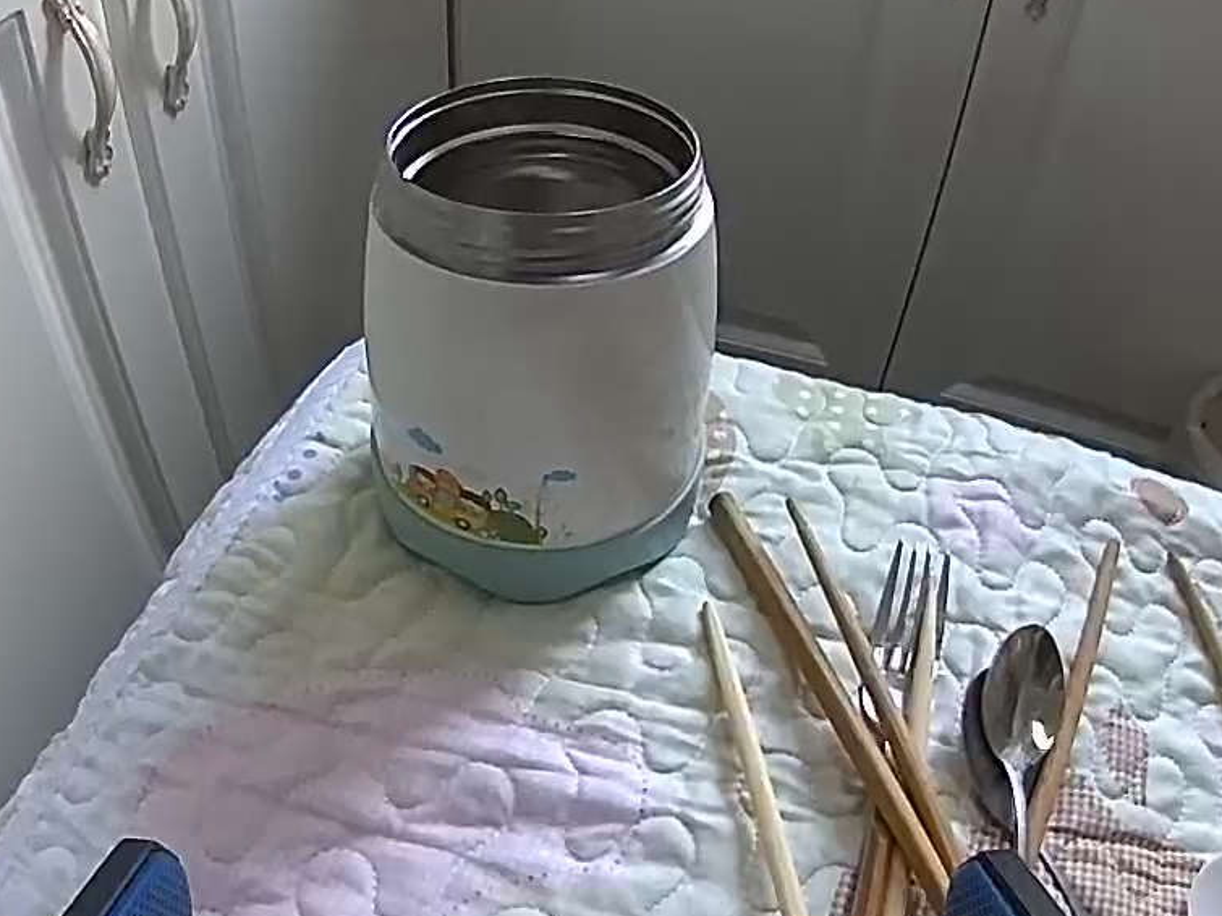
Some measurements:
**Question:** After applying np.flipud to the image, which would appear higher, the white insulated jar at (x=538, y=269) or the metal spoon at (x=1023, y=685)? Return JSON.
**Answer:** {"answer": "the metal spoon"}

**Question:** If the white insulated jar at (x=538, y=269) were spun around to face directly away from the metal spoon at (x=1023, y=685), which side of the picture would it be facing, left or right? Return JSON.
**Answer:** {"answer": "left"}

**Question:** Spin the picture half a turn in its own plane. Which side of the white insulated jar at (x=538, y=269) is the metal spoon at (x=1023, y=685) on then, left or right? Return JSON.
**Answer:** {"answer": "left"}

